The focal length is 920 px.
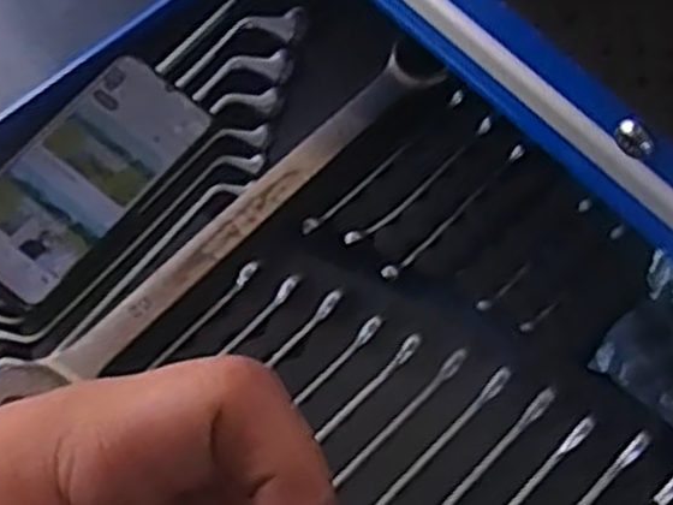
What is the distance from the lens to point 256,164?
22.53 inches

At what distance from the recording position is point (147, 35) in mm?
589

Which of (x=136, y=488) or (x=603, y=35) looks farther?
(x=603, y=35)

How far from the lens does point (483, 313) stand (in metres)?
0.55

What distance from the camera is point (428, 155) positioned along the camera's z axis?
578 millimetres

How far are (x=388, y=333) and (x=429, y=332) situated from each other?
0.02 meters

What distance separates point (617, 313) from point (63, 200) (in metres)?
0.34

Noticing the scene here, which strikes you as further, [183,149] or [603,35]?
[183,149]

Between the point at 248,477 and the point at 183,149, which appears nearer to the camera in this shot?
the point at 248,477

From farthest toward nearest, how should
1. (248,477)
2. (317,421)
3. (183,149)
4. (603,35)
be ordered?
(183,149) > (317,421) > (603,35) > (248,477)

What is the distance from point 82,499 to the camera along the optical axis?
18.1cm

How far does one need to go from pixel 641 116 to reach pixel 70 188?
32.6cm

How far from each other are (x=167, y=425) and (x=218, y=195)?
1.268 ft

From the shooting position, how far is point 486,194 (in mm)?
572

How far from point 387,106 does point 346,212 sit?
3.05 inches

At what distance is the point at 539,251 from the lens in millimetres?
559

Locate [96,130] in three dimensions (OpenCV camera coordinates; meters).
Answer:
(-0.144, -0.073, 0.556)

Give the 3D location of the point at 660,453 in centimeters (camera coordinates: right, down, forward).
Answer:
(18.1, 11.2, 50.6)

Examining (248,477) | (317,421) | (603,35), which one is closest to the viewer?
(248,477)

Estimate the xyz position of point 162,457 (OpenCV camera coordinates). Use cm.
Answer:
(-3.4, 4.0, 18.0)

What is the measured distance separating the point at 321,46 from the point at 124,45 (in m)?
0.13

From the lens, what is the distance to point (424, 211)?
0.56 meters

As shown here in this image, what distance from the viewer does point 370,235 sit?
1.835 ft
